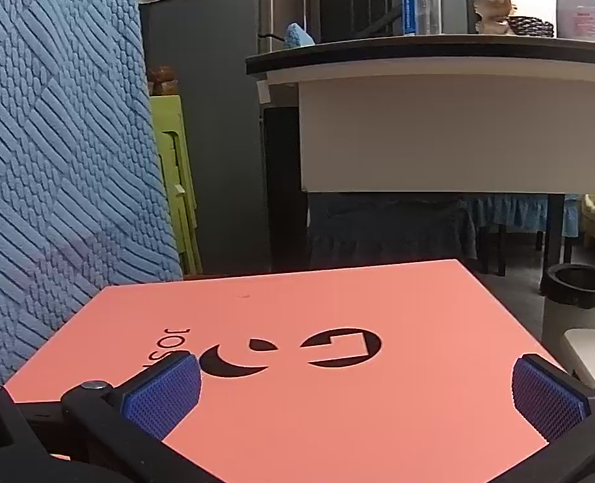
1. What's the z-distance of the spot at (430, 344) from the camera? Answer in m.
0.278
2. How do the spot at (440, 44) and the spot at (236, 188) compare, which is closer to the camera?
spot at (440, 44)
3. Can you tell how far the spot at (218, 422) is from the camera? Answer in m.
0.224
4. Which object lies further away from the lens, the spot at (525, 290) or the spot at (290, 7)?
spot at (290, 7)
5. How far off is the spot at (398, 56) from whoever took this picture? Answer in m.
0.518
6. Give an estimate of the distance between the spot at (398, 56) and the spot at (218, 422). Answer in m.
0.444
